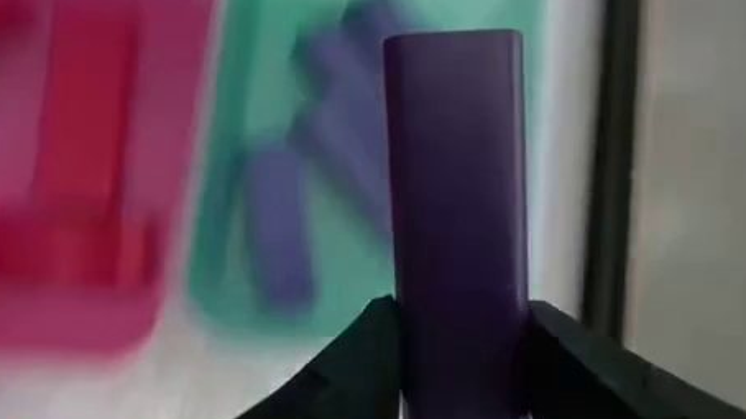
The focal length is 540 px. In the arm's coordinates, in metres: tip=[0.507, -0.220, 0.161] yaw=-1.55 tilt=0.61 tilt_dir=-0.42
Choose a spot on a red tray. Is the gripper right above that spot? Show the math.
Red tray: at (40, 138)
Spot straight below the gripper: (448, 328)
Offset right in the image ~ -0.127 m
Offset up in the image ~ 0.082 m
Image right, in the arm's axes = (cos(yaw), sin(yaw)) = (cos(-1.55), sin(-1.55)) = (0.021, -1.000)
Image up, in the arm's axes = (-sin(yaw), cos(yaw)) = (1.000, 0.021)
Move = offset right * image right + offset up * image up = -0.127 * (0.021, -1.000) + 0.082 * (1.000, 0.021) = (0.079, 0.129) m
Goal = tip + move = (0.507, -0.220) + (0.079, 0.129) = (0.586, -0.091) m
Length of the move = sqrt(0.079**2 + 0.129**2) = 0.151 m
Lined up (within 0.02 m)? 0.151 >= 0.02, so no
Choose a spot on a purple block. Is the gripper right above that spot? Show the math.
Purple block: at (454, 239)
Spot straight below the gripper: (448, 328)
Offset right in the image ~ -0.008 m
Offset up in the image ~ 0.014 m
Image right, in the arm's axes = (cos(yaw), sin(yaw)) = (cos(-1.55), sin(-1.55)) = (0.021, -1.000)
Image up, in the arm's axes = (-sin(yaw), cos(yaw)) = (1.000, 0.021)
Move = offset right * image right + offset up * image up = -0.008 * (0.021, -1.000) + 0.014 * (1.000, 0.021) = (0.014, 0.008) m
Goal = tip + move = (0.507, -0.220) + (0.014, 0.008) = (0.521, -0.212) m
Length of the move = sqrt(0.014**2 + 0.008**2) = 0.016 m
Lined up (within 0.02 m)? 0.016 < 0.02, so yes
